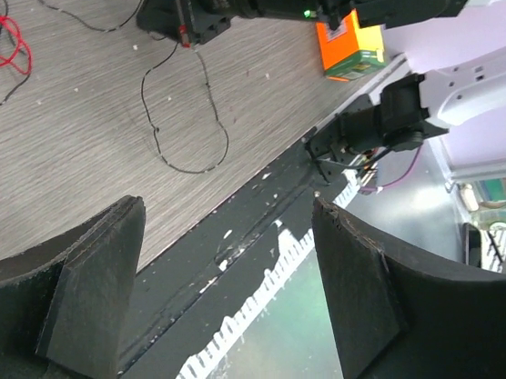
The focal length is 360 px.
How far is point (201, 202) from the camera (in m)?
0.39
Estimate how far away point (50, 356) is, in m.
0.07
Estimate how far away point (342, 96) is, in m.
0.58
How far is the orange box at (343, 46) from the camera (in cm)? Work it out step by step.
Physical size: about 9.8 cm
Edges: (320, 51), (383, 40)
Size in pixels = sqrt((383 - 320)^2 + (51 - 40)^2) = 64 px
Depth = focal length * physical size / size in pixels = 360 * 9.8 / 64 = 55.1 cm
